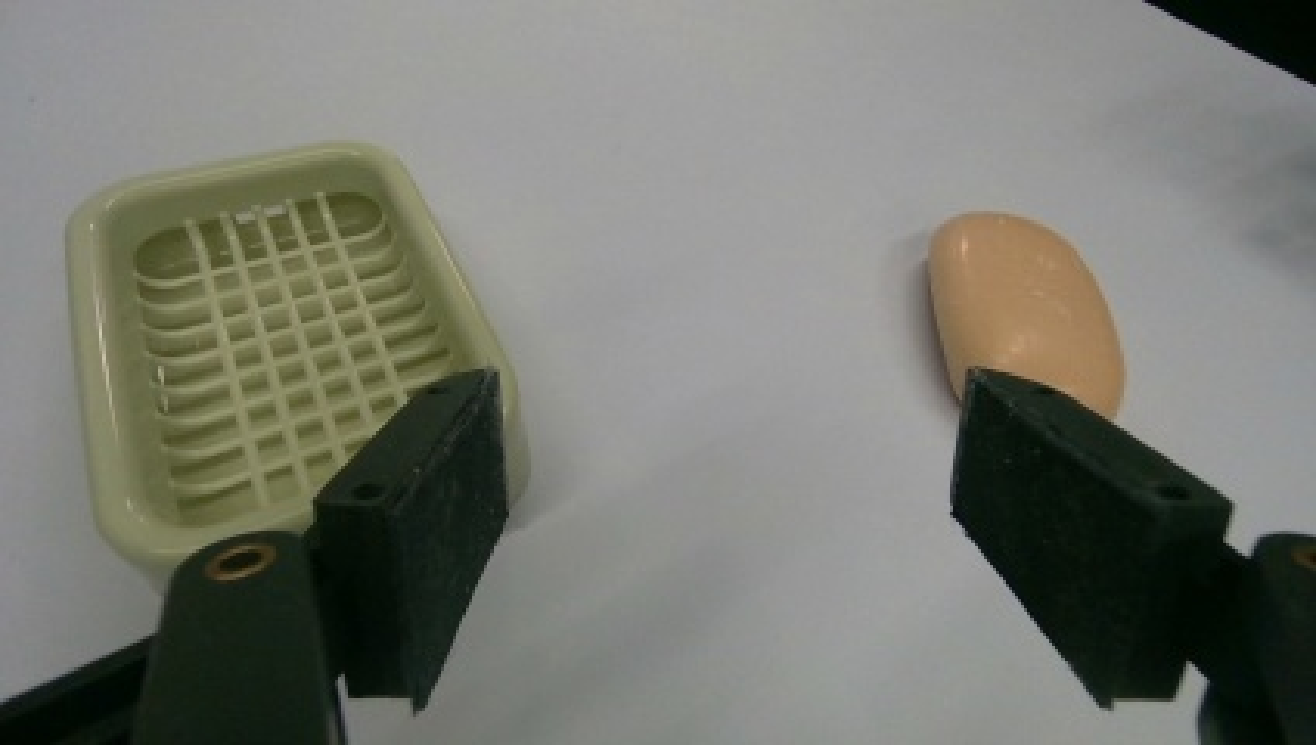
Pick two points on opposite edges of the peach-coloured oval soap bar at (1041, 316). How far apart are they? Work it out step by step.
Physical size: about 5.1 cm
Edges: (938, 316), (1109, 316)
Size in the image = 1109 - 938 = 171 px
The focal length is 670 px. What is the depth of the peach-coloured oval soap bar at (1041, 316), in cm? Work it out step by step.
Depth = focal length * physical size / size in the image = 670 * 5.1 / 171 = 20.0 cm
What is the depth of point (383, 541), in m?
0.07
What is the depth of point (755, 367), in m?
0.21
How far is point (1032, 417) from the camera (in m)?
0.08
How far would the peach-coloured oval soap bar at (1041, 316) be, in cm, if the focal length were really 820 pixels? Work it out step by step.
Depth = focal length * physical size / size in the image = 820 * 5.1 / 171 = 24.5 cm
